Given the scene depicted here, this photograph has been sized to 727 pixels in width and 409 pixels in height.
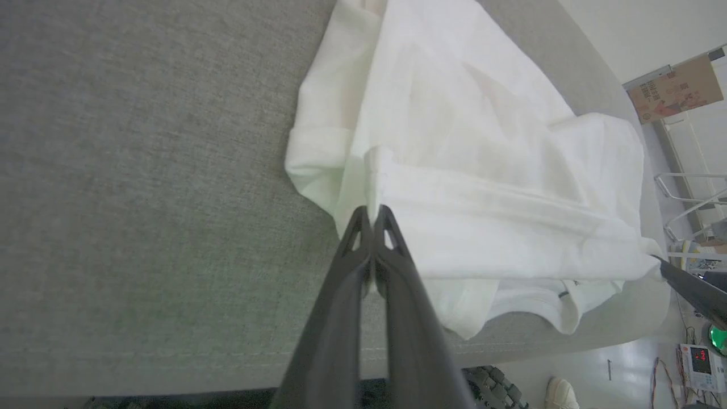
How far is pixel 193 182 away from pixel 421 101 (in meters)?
0.13

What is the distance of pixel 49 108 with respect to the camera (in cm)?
9.6

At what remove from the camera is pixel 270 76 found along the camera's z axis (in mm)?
142

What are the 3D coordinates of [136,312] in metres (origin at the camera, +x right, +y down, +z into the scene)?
(-0.088, 0.045, 0.106)

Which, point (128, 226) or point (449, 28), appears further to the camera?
point (449, 28)

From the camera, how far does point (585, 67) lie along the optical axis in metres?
0.35

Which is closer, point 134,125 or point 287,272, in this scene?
point 134,125

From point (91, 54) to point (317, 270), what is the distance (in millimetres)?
131

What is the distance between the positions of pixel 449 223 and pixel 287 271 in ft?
0.33

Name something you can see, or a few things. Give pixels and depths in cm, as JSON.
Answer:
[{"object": "pale shoe", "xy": [559, 393], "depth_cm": 89.6}]

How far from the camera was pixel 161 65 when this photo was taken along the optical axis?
116 mm

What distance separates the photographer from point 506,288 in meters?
0.22

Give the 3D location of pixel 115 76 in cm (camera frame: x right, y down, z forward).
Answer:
(-9.8, -4.8, 10.7)

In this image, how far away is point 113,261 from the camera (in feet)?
0.34

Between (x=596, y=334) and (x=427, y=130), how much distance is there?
35.2cm

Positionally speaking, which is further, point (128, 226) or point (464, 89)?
point (464, 89)

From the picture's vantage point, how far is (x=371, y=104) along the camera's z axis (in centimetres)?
15.3

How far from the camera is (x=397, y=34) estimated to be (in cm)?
16.8
